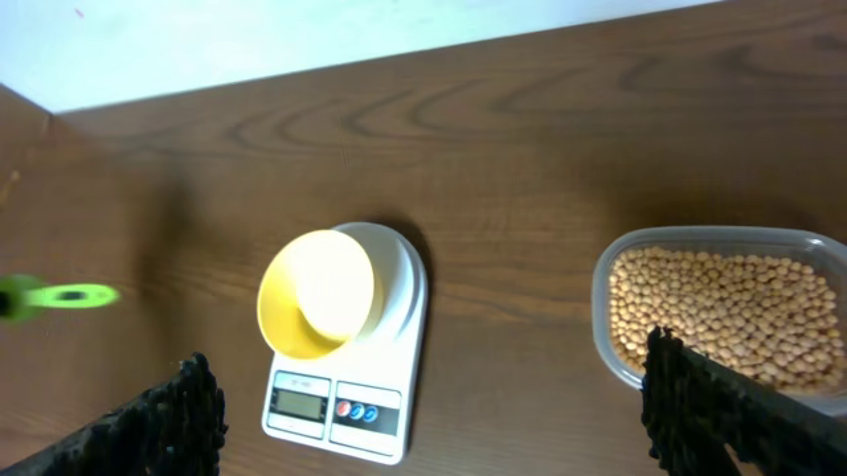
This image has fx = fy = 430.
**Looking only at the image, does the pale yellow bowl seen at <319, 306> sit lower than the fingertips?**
no

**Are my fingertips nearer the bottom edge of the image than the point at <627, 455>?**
no

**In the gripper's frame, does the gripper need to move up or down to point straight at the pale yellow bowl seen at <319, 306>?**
down

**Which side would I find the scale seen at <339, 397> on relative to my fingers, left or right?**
left

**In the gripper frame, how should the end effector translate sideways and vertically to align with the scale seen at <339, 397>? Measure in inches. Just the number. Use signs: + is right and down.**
[-3.0, 9.2]

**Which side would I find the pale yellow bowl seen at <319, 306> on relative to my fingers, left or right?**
left

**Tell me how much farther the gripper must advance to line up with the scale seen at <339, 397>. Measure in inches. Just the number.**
9.1

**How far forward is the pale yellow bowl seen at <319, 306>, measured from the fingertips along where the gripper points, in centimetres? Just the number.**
28.4

